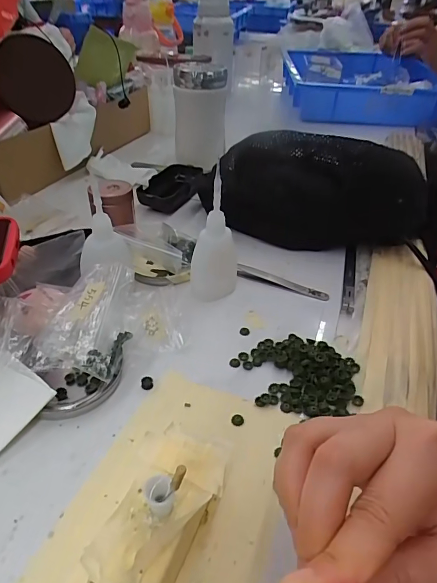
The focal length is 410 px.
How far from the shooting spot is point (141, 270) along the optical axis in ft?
1.327

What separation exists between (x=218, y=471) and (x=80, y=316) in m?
0.147

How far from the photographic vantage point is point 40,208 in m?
0.501

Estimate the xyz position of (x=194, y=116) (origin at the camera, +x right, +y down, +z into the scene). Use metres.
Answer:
(-0.035, -0.253, 0.593)

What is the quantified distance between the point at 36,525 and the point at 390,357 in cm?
26.4

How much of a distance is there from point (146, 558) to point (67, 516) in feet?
0.228

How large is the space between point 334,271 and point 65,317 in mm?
258

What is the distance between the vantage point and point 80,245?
1.147 ft

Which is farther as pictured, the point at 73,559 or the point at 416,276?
the point at 416,276

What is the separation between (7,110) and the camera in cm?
49.6

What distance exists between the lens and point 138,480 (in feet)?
0.693

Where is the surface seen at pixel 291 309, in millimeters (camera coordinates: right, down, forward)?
(67, 17, 374)

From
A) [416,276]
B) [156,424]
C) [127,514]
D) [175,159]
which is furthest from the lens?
[175,159]

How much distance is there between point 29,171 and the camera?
52.2 centimetres

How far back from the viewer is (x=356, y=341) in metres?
0.339

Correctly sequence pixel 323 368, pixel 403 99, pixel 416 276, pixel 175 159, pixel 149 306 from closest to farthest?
pixel 323 368, pixel 149 306, pixel 416 276, pixel 175 159, pixel 403 99

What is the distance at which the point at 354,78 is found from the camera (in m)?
1.126

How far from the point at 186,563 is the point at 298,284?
0.842 feet

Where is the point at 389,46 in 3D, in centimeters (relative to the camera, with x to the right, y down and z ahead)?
(44.8, -64.1, 107.1)

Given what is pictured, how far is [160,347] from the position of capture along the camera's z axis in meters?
0.326

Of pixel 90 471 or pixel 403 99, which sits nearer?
pixel 90 471

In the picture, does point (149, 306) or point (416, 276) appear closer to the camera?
point (149, 306)

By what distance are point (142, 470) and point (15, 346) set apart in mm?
137
